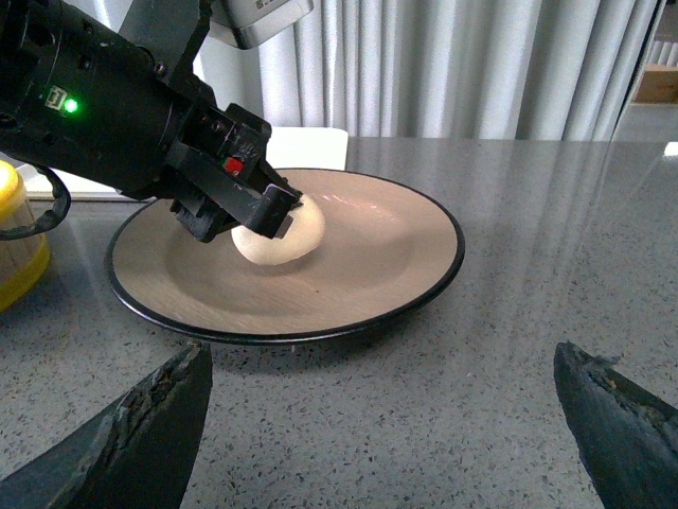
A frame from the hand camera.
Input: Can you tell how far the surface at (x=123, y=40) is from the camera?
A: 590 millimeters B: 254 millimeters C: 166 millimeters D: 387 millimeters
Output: C
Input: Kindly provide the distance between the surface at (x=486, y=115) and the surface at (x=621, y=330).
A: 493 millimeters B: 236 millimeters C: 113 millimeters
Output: A
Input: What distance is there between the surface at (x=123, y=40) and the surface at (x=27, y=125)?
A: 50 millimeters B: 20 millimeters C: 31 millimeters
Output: A
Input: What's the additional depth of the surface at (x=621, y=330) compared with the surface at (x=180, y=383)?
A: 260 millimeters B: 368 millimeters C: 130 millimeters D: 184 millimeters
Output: D
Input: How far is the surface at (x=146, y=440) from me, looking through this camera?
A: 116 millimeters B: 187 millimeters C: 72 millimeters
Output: C
